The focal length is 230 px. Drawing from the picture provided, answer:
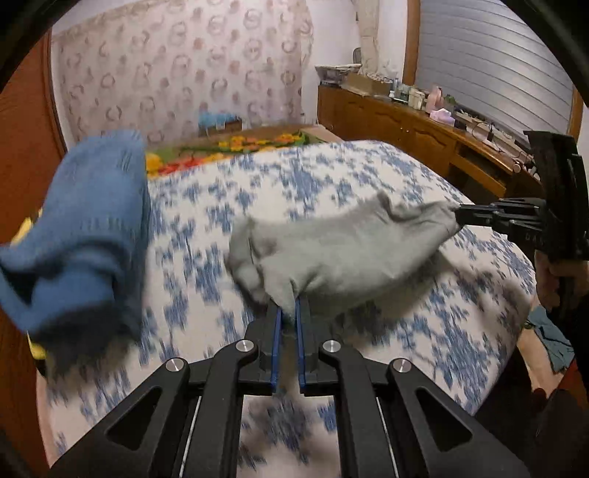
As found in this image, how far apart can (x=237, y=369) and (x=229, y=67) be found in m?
2.072

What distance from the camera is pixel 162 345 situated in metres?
0.152

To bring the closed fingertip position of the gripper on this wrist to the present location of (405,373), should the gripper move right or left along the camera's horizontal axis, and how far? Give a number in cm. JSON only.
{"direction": "right", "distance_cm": 3.8}

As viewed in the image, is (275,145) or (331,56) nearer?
(275,145)

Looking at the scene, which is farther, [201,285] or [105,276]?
[201,285]

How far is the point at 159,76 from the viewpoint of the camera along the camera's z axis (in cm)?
119.1

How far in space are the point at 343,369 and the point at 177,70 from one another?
205.5cm

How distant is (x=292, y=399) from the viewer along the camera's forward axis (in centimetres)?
13.1

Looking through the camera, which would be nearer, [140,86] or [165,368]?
[165,368]

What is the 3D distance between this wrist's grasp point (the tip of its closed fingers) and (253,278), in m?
0.045

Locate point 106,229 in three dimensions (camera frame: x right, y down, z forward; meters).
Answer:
(-0.131, -0.013, 0.125)

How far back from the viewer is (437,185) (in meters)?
0.352

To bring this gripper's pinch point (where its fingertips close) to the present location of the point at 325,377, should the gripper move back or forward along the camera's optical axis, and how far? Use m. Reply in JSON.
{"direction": "back", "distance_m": 0.065}

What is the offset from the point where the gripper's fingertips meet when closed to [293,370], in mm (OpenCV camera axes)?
(3, 53, 16)

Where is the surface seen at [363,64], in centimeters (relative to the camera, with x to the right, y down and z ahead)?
(65.7, -161.9, 146.3)

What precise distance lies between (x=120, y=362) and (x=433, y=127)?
157.1 cm

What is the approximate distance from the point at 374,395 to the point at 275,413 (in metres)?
0.104

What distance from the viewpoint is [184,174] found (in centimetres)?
33.8

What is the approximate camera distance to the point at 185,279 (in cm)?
19.8

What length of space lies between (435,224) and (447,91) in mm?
1824

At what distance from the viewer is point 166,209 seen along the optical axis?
0.273 metres

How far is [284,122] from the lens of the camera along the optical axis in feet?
6.247

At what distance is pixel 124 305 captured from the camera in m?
0.142

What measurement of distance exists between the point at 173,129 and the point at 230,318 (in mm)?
1967

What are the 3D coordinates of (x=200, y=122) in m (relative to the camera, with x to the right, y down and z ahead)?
(-0.742, -1.044, 1.605)

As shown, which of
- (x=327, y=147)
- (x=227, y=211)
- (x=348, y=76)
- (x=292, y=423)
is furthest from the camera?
(x=348, y=76)

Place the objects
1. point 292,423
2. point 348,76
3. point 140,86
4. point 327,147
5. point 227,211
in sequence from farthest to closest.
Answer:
point 348,76 → point 140,86 → point 327,147 → point 227,211 → point 292,423
